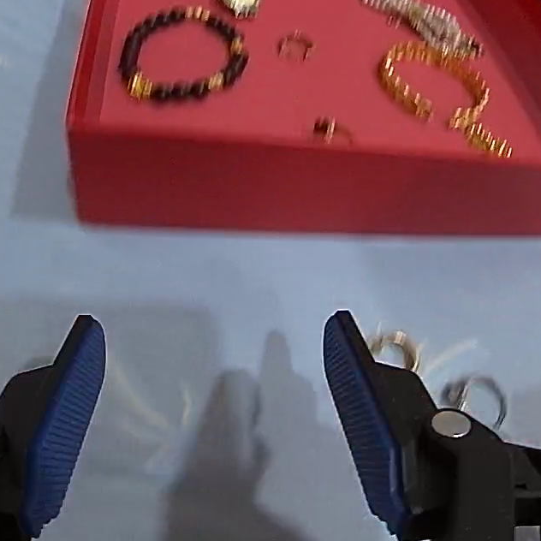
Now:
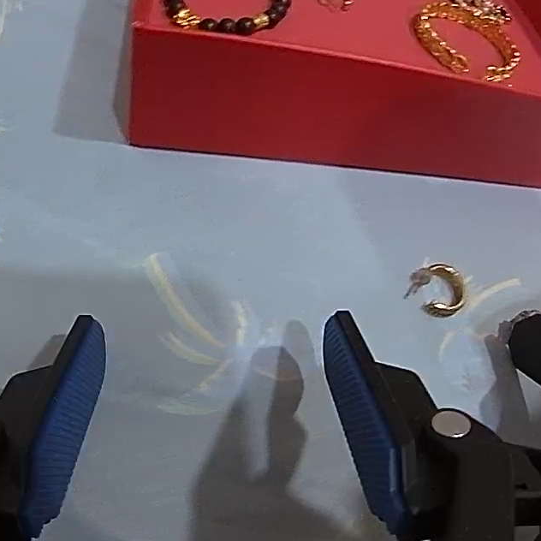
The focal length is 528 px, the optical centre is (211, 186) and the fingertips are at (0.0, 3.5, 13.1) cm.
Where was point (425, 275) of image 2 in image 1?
[379, 343]
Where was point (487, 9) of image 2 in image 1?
[457, 44]
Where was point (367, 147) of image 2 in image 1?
[323, 214]
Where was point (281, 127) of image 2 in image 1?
[233, 199]
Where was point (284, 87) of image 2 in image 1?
[236, 160]
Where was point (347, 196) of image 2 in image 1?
[303, 266]
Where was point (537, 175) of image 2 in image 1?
[505, 224]
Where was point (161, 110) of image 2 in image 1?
[106, 198]
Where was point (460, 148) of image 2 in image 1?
[420, 207]
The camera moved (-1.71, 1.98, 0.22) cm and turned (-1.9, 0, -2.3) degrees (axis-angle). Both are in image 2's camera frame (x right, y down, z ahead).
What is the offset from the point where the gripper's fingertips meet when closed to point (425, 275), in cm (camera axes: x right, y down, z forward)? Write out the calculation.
In image 1: (379, 343)
Lens distortion: too large to triangulate
Estimated depth ≈ 15.9 cm
Right of the camera ≈ 6.9 cm
Down from the camera ≈ 2.9 cm
Offset = (right, down, depth) - fingertips = (6.9, 2.9, 15.9) - (0.0, 3.5, 13.1) = (6.9, -0.6, 2.8) cm
Would the fingertips close on that exact spot? no
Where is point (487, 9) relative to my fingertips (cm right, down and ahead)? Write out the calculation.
In image 1: (457, 44)
Lens distortion: too large to triangulate
Estimated depth ≈ 26.2 cm
Right of the camera ≈ 15.9 cm
Down from the camera ≈ -10.2 cm
Offset = (right, down, depth) - fingertips = (15.9, -10.2, 26.2) - (0.0, 3.5, 13.1) = (15.9, -13.7, 13.1) cm
Would the fingertips close on that exact spot? no
